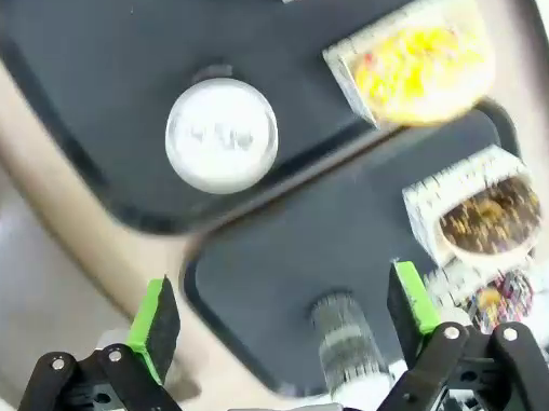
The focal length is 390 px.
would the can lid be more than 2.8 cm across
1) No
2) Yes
2
